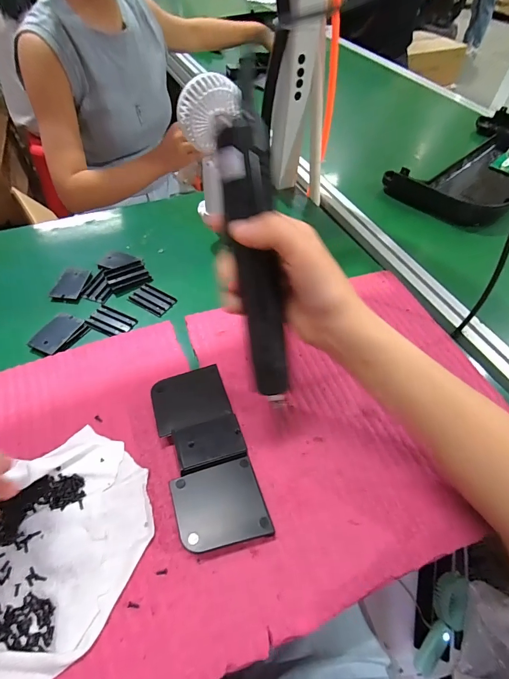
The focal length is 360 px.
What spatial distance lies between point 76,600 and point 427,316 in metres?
0.466

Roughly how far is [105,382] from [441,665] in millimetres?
887

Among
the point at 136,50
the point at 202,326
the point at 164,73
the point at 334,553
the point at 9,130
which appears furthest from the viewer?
the point at 9,130

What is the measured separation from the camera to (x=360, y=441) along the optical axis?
0.352 metres

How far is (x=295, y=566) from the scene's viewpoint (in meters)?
0.283

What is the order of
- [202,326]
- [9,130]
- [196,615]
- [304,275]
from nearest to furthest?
[304,275]
[196,615]
[202,326]
[9,130]

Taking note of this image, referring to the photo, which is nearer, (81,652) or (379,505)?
(81,652)

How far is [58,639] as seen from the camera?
0.808 feet

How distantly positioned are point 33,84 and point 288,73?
44.6 centimetres

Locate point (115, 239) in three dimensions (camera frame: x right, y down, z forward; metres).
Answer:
(-0.212, -0.153, 0.548)

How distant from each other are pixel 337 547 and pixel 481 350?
308 millimetres

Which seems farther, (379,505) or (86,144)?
(86,144)

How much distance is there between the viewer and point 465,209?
62.6 centimetres

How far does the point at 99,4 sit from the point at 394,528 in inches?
37.74

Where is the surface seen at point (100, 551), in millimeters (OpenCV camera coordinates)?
(-121, 166, 280)

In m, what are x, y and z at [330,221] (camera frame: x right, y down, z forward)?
(0.131, -0.205, 0.620)

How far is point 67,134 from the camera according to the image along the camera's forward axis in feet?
2.174

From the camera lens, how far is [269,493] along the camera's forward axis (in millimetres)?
315

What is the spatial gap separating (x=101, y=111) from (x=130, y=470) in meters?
0.722

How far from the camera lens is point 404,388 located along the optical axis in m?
0.259

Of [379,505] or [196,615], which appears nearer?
[196,615]

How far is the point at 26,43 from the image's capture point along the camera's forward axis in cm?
59.0

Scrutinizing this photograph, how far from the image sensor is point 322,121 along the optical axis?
22.61 inches
